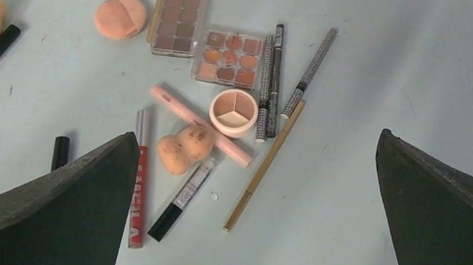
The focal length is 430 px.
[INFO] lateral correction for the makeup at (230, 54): left
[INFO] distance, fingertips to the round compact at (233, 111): 28.3 cm
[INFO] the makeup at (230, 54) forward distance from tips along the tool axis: 25.2 cm
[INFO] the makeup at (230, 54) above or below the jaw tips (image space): above
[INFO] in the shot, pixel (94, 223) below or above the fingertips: below
